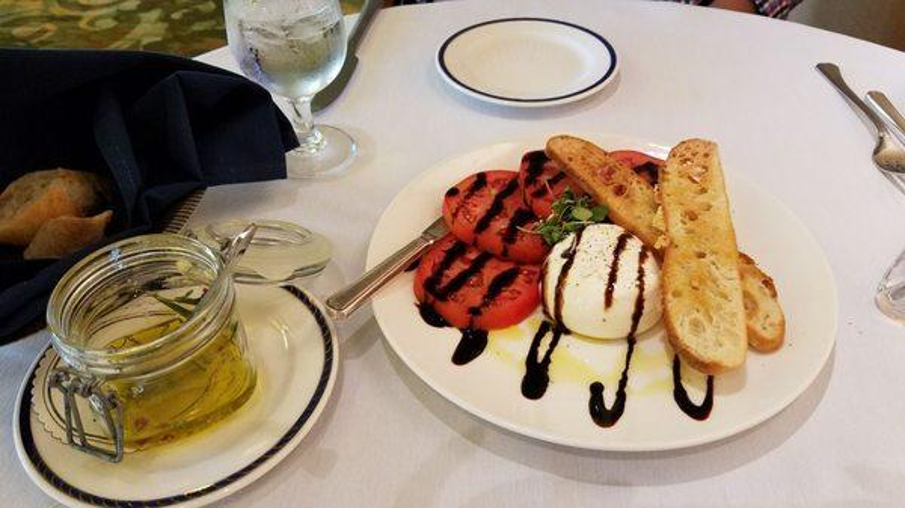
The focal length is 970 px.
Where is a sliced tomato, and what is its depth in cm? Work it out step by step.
Position in the image: (475, 287)
Opposite edges: (417, 272), (539, 302)
Span in the image = sqrt((539 - 417)^2 + (302 - 272)^2) = 126 px
Real span ≈ 7.3 cm
Depth = focal length * real span / span in the image = 970 * 7.3 / 126 = 56.2 cm
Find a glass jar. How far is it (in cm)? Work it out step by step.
Position in the image: (150, 342)
Opposite edges: (141, 448), (159, 234)
Span in the image = sqrt((159 - 141)^2 + (448 - 234)^2) = 215 px
Real span ≈ 10.8 cm
Depth = focal length * real span / span in the image = 970 * 10.8 / 215 = 48.7 cm
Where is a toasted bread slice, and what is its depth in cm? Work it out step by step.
Position in the image: (652, 226)
Opposite edges: (552, 139), (785, 332)
Span in the image = sqrt((785 - 552)^2 + (332 - 139)^2) = 303 px
Real span ≈ 19.0 cm
Depth = focal length * real span / span in the image = 970 * 19.0 / 303 = 60.8 cm
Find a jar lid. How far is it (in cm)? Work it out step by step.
Position in the image: (270, 249)
Opposite edges: (190, 234), (329, 260)
Span in the image = sqrt((329 - 190)^2 + (260 - 234)^2) = 141 px
Real span ≈ 8.2 cm
Depth = focal length * real span / span in the image = 970 * 8.2 / 141 = 56.4 cm
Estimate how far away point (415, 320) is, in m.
0.55
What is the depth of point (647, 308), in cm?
54.1
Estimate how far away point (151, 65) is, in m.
0.63
